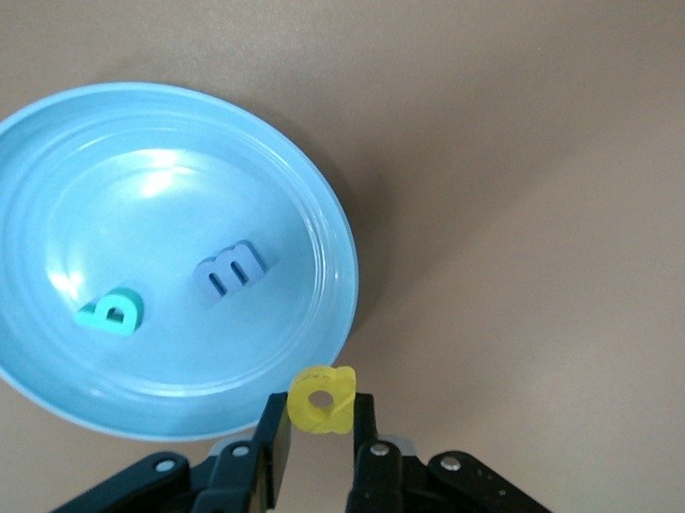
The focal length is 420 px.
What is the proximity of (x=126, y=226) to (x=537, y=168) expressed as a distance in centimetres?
23.2

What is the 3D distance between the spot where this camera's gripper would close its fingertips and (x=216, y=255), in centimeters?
11.0

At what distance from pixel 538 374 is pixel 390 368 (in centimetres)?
11.3

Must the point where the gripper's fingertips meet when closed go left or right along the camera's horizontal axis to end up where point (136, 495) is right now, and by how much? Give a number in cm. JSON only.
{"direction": "left", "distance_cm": 3.9}

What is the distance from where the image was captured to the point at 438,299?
264 mm

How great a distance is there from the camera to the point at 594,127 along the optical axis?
23.8cm

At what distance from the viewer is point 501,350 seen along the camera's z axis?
0.937ft

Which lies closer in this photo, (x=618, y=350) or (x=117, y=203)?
(x=117, y=203)

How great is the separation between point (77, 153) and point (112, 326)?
93mm

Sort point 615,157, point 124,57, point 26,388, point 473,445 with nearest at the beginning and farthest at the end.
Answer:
point 124,57 < point 26,388 < point 615,157 < point 473,445

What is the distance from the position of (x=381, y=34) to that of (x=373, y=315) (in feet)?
0.518

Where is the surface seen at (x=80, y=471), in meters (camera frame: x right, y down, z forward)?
(-0.176, 0.140, 0.273)

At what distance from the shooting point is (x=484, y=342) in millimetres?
281

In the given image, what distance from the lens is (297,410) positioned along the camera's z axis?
5.89 inches

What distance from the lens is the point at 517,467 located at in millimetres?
330

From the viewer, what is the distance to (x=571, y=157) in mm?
243

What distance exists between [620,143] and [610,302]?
0.109 metres

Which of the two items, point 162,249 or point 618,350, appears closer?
point 162,249

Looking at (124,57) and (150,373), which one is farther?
(150,373)

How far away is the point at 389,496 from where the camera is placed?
0.297 ft

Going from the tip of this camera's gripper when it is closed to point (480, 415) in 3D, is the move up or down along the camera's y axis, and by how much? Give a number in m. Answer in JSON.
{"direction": "down", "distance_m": 0.051}

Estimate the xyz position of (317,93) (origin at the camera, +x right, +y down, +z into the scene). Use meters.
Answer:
(-0.015, -0.086, 0.211)

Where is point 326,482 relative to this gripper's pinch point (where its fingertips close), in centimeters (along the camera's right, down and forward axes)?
(-0.4, 10.2, 14.2)

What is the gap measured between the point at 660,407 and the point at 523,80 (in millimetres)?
286

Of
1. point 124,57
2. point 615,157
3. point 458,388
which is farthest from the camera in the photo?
point 458,388

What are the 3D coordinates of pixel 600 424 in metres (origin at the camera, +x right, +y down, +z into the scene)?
(0.202, 0.130, 0.326)

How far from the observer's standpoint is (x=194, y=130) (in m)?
0.200
